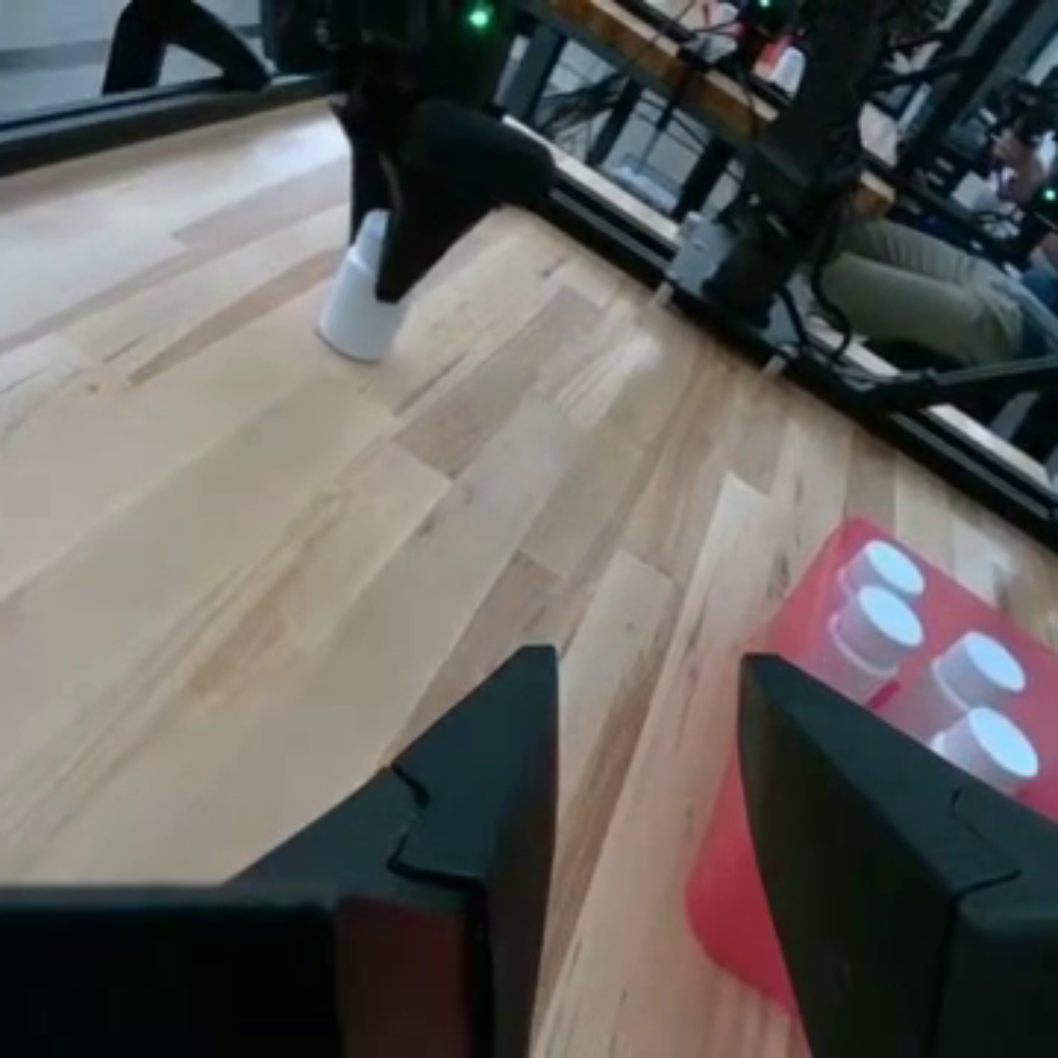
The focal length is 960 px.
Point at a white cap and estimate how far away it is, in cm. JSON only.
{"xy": [974, 665], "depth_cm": 44.8}
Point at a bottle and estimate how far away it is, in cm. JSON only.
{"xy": [871, 642], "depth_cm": 43.2}
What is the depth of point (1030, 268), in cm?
222.7
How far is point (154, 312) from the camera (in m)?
0.46
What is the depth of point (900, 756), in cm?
7.9
